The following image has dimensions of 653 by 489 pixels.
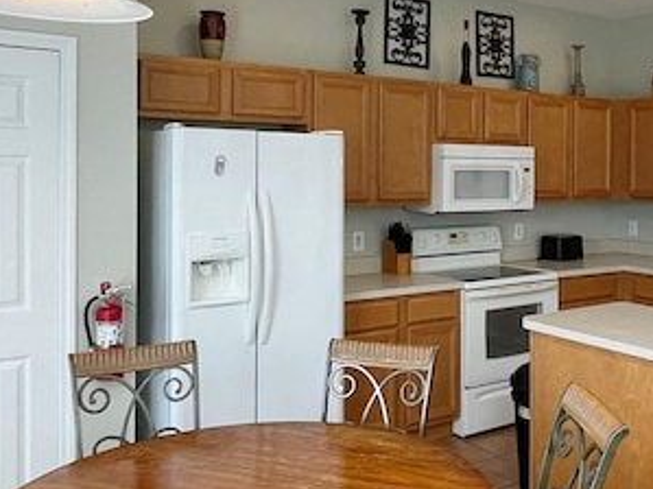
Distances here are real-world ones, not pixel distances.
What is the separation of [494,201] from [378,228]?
2.44 ft

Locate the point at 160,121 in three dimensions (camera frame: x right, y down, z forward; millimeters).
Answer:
(-819, -638, 4021)

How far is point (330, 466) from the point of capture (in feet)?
6.88

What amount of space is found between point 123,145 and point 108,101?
0.18 meters

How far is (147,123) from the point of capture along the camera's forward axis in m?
4.04

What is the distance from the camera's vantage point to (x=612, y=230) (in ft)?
19.0

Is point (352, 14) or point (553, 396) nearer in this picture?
point (553, 396)

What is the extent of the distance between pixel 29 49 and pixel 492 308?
270 centimetres

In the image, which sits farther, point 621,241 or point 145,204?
point 621,241

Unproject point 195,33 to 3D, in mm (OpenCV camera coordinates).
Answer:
(-680, -1131, 4141)

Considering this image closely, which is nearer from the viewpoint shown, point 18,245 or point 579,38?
point 18,245

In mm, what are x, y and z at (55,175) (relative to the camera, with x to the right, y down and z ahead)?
(-1023, -279, 3159)

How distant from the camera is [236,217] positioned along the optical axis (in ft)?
11.3

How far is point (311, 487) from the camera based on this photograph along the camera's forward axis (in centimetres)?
197

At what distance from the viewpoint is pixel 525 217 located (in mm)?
5326

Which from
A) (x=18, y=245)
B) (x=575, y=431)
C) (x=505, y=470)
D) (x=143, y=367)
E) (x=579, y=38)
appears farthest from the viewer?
(x=579, y=38)

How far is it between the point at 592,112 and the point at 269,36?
2.39m

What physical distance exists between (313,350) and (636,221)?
3266 mm

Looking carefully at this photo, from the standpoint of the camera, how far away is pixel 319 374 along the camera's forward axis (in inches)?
146

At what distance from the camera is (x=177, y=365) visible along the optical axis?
271 centimetres

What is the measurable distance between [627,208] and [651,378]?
11.2 feet

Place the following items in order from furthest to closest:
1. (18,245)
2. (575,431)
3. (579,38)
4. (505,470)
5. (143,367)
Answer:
(579,38)
(505,470)
(18,245)
(143,367)
(575,431)

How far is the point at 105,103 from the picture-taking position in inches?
126
